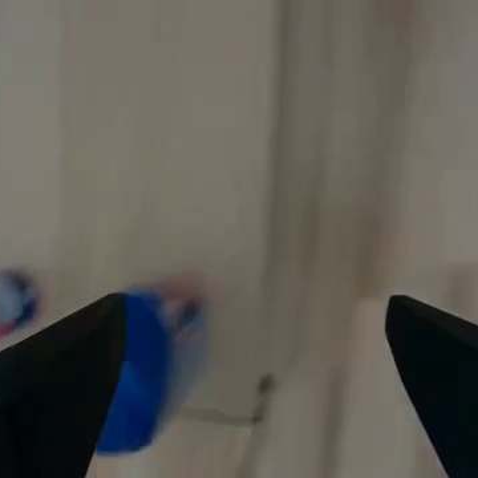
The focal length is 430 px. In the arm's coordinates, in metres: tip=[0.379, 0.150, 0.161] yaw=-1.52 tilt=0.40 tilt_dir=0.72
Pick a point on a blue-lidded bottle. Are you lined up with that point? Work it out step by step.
Blue-lidded bottle: pixel (144, 379)
Spot straight below the gripper: (313, 264)
Gap right in the picture: about -0.052 m
Gap up in the picture: about -0.032 m
Picture right, in the arm's axes = (cos(yaw), sin(yaw)) = (cos(-1.52), sin(-1.52)) = (0.051, -0.999)
Picture up, in the arm's axes = (-sin(yaw), cos(yaw)) = (0.999, 0.051)
Move = gap right * picture right + gap up * picture up = -0.052 * (0.051, -0.999) + (-0.032) * (0.999, 0.051) = (-0.035, 0.050) m
Goal = tip + move = (0.379, 0.150) + (-0.035, 0.050) = (0.344, 0.200) m
Distance to move = sqrt((-0.035)^2 + 0.050^2) = 0.061 m
Lined up (within 0.02 m)? 0.061 >= 0.02, so no
